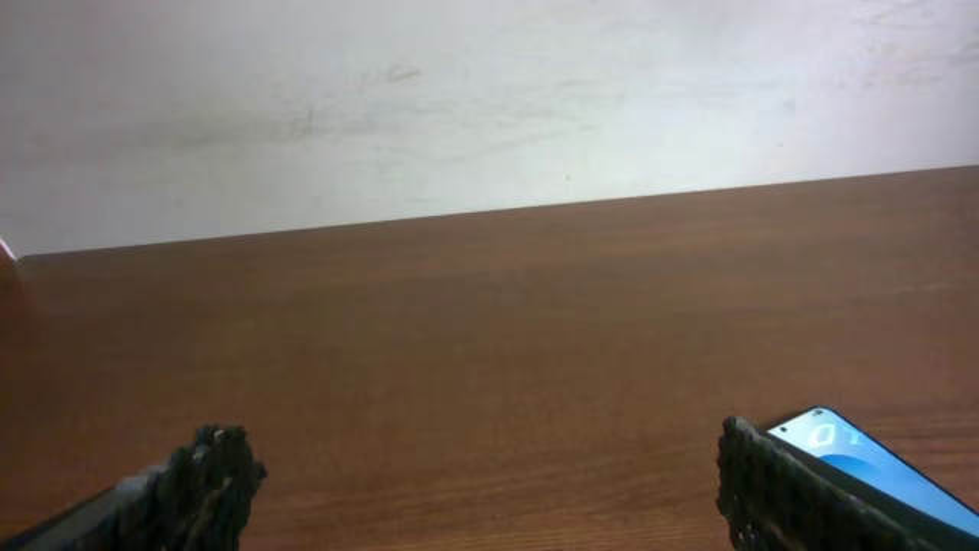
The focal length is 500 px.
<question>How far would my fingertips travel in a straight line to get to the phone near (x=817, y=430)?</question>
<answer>Approximately 282mm</answer>
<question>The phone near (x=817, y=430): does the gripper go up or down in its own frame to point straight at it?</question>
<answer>Down</answer>
